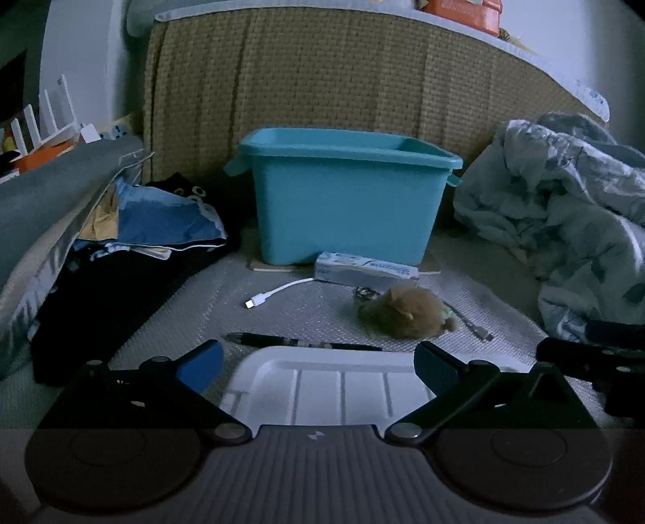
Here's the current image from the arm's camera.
Say whether the white plastic tray seen at (323, 387) appears up or down from the teal storage bin seen at (347, 202) in the image. -> down
Considering the gripper fingers open to 78mm, is the toothpaste box seen at (365, 269) narrow enough to fit between them? (Y/N) -> Y
When the toothpaste box seen at (365, 269) is moved over to the white plastic tray seen at (323, 387), does it end up farther from the camera or closer to it? -> closer
With the camera as the reference point, is the white plastic tray seen at (323, 387) closer or farther than the teal storage bin seen at (347, 202)? -> closer
To head to the toothpaste box seen at (365, 269), should the white plastic tray seen at (323, 387) move down or up in the image? -> up
In the camera image, is the brown plush toy up or down from the teal storage bin seen at (347, 202)? -> down
